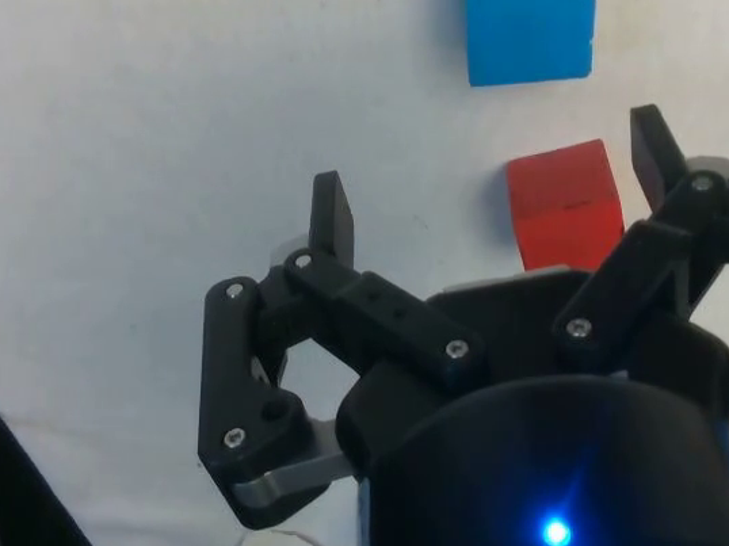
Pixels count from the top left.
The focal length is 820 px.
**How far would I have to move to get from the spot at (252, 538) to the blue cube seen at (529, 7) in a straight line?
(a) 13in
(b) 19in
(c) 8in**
b

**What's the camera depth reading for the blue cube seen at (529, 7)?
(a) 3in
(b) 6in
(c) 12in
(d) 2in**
c

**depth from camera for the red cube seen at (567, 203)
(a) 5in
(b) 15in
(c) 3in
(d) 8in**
b

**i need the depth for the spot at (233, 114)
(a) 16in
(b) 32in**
a

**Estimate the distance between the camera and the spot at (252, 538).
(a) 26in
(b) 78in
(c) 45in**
a

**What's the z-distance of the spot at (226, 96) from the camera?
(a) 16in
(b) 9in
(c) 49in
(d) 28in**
a

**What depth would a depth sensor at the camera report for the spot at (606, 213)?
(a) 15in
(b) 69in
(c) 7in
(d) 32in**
a

